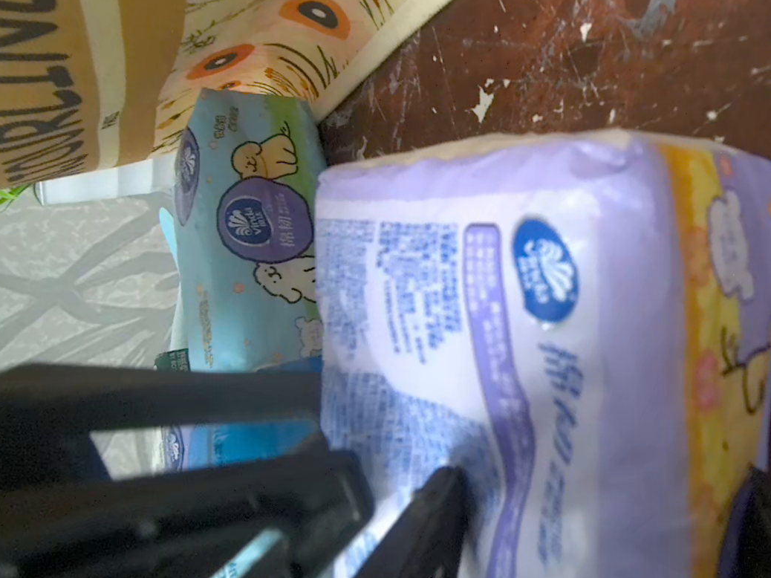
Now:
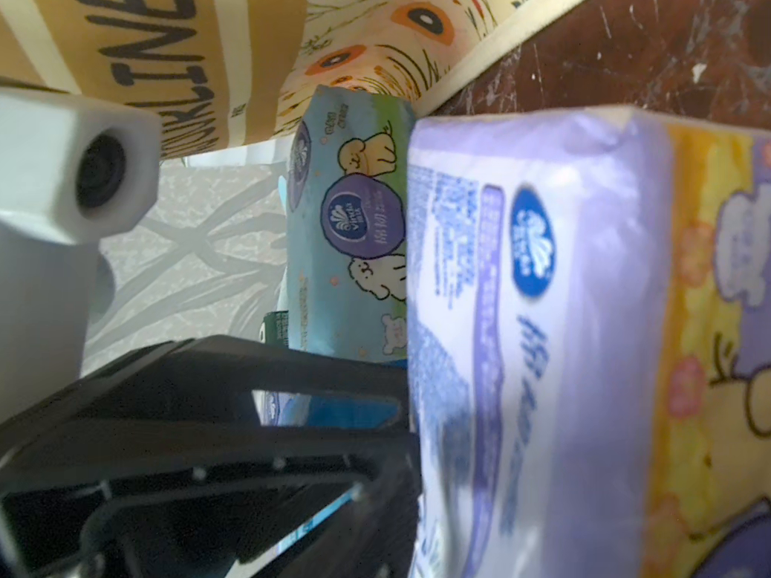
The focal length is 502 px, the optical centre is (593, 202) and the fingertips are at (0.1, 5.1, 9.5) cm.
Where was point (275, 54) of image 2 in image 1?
[151, 53]
